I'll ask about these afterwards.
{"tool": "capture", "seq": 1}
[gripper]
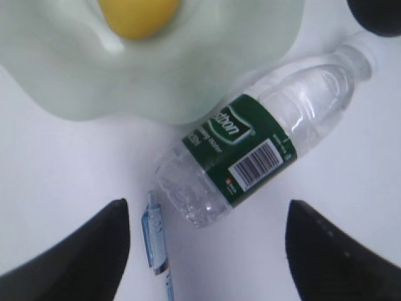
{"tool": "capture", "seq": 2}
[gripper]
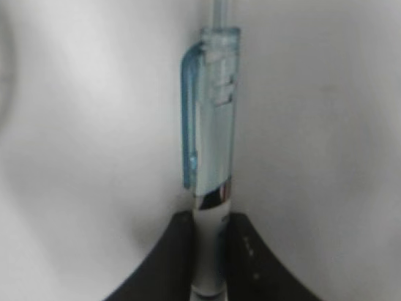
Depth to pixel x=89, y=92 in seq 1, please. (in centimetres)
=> 22.5 cm
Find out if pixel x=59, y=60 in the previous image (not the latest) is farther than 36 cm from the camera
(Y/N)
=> N
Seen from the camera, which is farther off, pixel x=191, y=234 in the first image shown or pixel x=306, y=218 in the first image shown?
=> pixel x=191, y=234 in the first image shown
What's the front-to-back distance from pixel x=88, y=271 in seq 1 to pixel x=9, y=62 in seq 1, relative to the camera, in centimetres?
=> 13.4 cm
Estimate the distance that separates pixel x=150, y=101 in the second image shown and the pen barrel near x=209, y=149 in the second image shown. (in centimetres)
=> 2.3 cm
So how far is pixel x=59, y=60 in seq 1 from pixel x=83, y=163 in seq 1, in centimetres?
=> 7.5 cm
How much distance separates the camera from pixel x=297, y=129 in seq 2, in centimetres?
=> 11.0 cm
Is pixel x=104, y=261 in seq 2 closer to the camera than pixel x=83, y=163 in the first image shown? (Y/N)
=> Y
